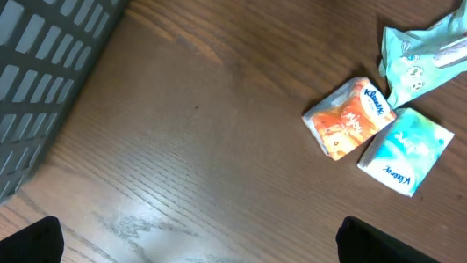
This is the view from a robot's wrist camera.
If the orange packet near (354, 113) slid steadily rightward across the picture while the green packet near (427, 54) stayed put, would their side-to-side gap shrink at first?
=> Yes.
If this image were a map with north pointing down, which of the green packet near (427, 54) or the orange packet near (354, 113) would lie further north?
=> The orange packet.
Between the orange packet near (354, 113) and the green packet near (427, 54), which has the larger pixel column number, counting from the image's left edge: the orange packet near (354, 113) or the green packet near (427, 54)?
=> The green packet.
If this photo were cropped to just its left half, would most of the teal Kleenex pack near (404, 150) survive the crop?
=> No.
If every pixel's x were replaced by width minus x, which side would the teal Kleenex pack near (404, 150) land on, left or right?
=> Left.
